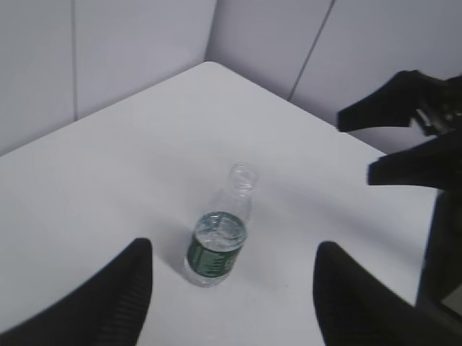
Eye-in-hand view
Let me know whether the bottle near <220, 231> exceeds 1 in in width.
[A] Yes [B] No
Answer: [A]
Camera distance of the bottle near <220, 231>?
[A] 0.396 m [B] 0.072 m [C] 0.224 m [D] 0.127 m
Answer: [A]
